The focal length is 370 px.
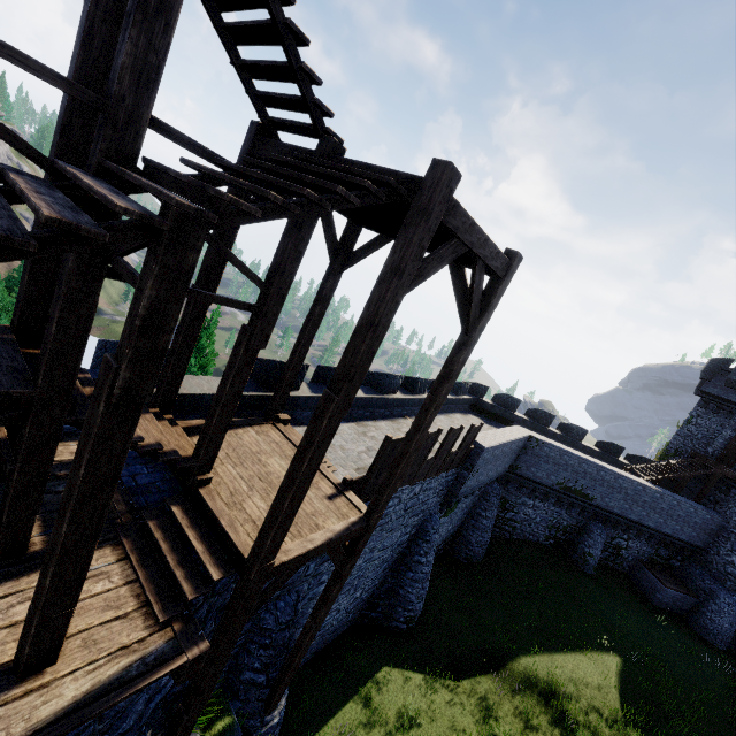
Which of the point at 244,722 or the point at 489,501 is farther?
the point at 489,501

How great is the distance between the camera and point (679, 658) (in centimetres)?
1953

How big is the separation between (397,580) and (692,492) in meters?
26.1

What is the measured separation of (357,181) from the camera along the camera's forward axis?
152 inches

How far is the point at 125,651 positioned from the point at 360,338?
4.74 metres

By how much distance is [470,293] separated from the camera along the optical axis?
6141 millimetres

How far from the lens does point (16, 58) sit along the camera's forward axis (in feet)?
9.62

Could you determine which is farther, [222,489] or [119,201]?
[222,489]

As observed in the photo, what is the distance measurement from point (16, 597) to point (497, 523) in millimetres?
24613

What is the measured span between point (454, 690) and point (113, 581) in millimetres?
15111

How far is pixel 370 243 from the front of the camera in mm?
8484

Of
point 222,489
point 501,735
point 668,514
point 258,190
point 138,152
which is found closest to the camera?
point 258,190

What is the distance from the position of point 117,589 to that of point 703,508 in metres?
33.1

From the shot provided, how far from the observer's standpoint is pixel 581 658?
16.9m

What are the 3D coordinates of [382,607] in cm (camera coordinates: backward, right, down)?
(-1590, 62, 1036)

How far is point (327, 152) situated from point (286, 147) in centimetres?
100

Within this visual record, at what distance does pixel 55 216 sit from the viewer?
223cm

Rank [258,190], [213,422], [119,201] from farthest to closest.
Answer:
[213,422] → [258,190] → [119,201]

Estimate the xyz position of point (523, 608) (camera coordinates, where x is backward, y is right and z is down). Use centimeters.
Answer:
(-1928, 816, 1262)

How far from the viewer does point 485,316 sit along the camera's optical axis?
671cm

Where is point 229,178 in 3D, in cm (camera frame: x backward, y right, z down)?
(-346, -130, -178)

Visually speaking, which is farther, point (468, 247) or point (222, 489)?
point (222, 489)

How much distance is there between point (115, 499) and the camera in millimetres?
6301
